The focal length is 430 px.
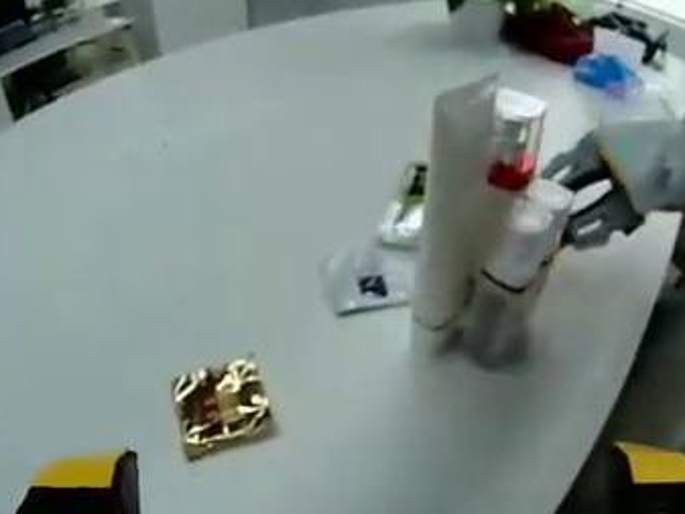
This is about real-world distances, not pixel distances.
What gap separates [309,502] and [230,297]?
0.586 ft

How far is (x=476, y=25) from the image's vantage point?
2.975 feet

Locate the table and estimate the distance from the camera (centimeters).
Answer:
[157,198], 45.8 centimeters

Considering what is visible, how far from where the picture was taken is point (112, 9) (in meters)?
3.482

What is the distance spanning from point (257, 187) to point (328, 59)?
494mm

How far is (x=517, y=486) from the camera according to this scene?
0.708 feet

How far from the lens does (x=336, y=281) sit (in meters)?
0.348

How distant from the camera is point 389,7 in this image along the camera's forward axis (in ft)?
4.504

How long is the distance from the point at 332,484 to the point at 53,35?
3220 millimetres

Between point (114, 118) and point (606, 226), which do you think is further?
point (114, 118)

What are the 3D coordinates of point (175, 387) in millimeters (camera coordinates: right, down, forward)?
(-118, 90, 278)

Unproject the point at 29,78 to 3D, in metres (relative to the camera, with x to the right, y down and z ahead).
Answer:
(-2.231, -1.283, 2.266)

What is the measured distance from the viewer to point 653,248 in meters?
0.366

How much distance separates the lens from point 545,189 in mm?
229

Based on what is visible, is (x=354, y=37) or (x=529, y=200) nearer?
(x=529, y=200)

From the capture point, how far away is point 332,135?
547mm

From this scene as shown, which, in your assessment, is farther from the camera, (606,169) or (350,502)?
(606,169)

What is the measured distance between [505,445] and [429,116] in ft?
1.562
